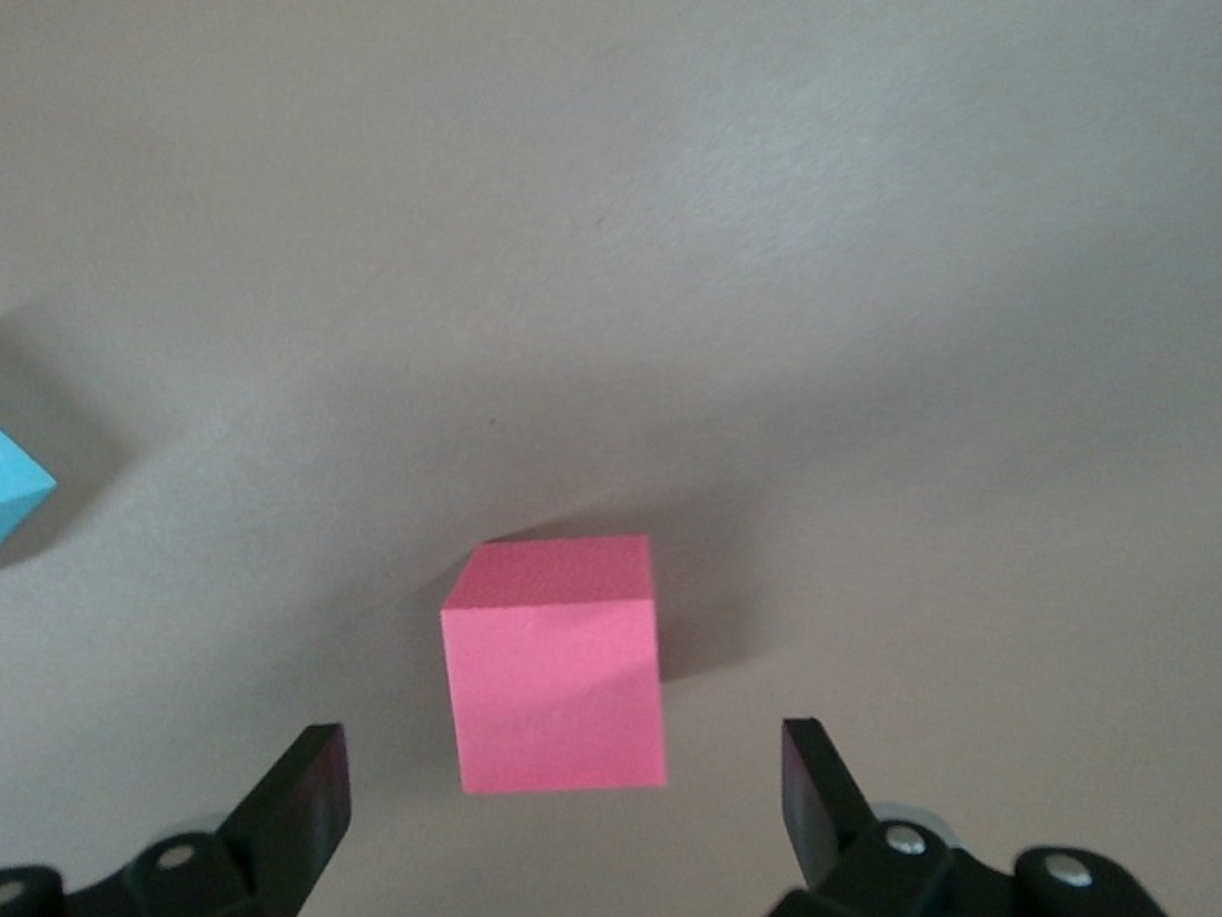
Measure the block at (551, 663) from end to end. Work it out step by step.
Physical size ≈ 7.9 cm
Opposite edges: (544, 541), (560, 789)
Size in the image = √((560 - 544)² + (789 - 541)²) = 249 px
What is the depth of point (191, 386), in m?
0.253
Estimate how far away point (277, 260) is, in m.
0.245
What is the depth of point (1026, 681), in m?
0.274
